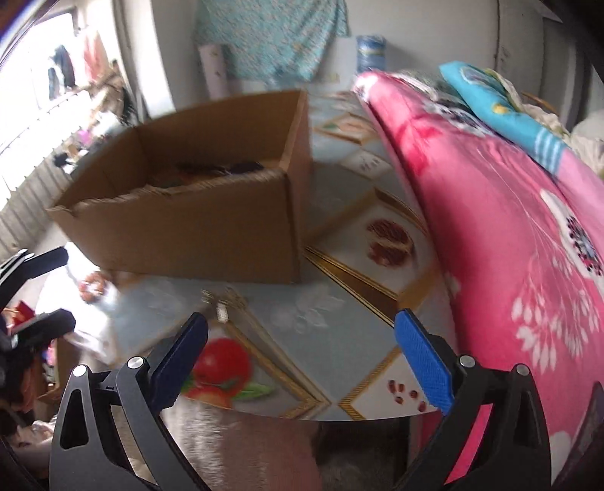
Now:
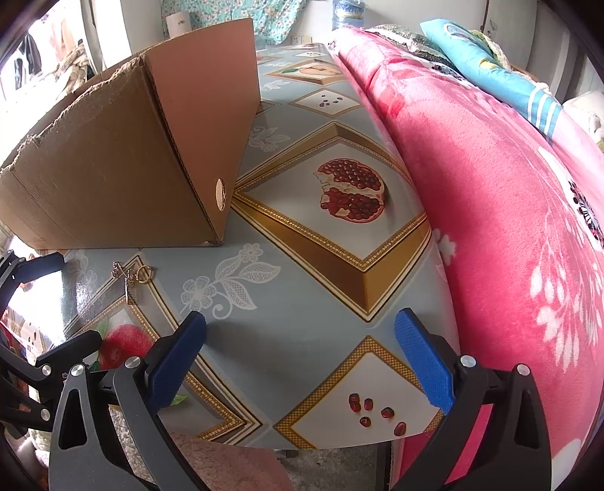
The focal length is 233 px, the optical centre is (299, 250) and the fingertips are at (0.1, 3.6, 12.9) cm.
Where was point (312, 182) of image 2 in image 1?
[361, 238]
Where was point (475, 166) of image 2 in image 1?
[478, 222]
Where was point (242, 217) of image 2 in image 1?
[312, 263]
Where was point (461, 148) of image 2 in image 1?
[469, 208]
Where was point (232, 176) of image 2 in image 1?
[303, 232]
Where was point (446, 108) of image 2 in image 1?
[459, 171]
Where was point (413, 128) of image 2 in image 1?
[433, 189]
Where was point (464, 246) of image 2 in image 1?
[466, 284]
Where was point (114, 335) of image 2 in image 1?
[212, 346]
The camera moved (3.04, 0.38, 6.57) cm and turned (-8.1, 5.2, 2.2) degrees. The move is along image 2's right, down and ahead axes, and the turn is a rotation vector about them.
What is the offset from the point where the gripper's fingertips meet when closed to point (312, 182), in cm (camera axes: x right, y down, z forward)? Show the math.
Match in image 1: (361, 238)
Lens distortion: small
With the camera's turn undone = (361, 238) rotated by (8.1, -5.2, -2.2) degrees = (339, 203)
Shift in x = 339 - 312 = 27 px
Pixels from centre = 339 - 299 = 40 px
Depth = (focal length · move right - pixels from centre · move ahead) / shift = (233 · 3.04 - 40 · 6.57) / 27 = (708.32 - 262.8) / 27 = 445.52 / 27 = 16.5 cm
Right of the camera = (x - centre x) · depth / focal length = (312 - 299) · 16.5 / 233 = 0.9 cm
Down from the camera = (y - centre y) · depth / focal length = (182 - 250) · 16.5 / 233 = -4.8 cm
Offset = (right, down, depth) - fingertips = (0.9, -4.8, 16.5) - (0.1, 3.6, 12.9) = (0.8, -8.4, 3.6) cm
Between the fingers? no
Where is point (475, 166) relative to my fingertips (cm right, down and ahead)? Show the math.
Match in image 1: (478, 222)
Lens distortion: too large to triangulate
Depth ≈ 14.2 cm
Right of the camera ≈ 14.5 cm
Down from the camera ≈ -6.9 cm
Offset = (right, down, depth) - fingertips = (14.5, -6.9, 14.2) - (0.1, 3.6, 12.9) = (14.4, -10.5, 1.3) cm
Between the fingers? no
